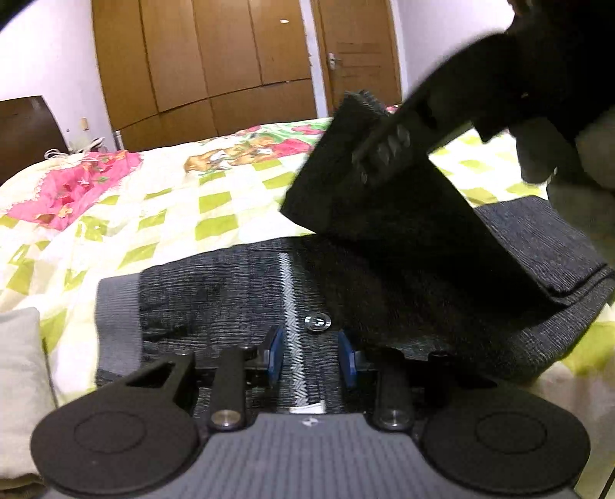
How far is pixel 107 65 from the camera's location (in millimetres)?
1405

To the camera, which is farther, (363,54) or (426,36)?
(363,54)

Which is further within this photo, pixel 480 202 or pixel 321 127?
pixel 321 127

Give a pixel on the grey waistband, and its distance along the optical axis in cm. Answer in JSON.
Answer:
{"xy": [117, 322], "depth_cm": 16.6}

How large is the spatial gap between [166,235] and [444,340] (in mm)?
347

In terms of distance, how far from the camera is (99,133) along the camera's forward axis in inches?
60.32

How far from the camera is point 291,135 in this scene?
755 mm

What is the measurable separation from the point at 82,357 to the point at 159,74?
2313 mm

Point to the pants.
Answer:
[384,214]

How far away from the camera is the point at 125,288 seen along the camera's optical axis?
0.18 m

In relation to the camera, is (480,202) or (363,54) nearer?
(480,202)

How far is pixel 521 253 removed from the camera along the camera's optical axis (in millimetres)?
183

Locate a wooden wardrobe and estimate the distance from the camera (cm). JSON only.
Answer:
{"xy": [211, 57], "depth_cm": 166.6}

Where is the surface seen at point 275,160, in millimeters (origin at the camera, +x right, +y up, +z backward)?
(-70, 218, -562)

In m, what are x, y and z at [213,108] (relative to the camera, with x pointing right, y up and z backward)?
(-0.743, 1.228, -1.905)

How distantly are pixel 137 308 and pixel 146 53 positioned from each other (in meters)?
2.40

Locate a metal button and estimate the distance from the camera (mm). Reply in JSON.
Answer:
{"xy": [317, 321], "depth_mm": 169}

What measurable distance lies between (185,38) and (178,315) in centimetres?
237.2

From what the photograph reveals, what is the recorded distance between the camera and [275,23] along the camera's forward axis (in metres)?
1.64

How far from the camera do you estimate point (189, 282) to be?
183 mm

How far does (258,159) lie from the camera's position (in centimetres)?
61.1
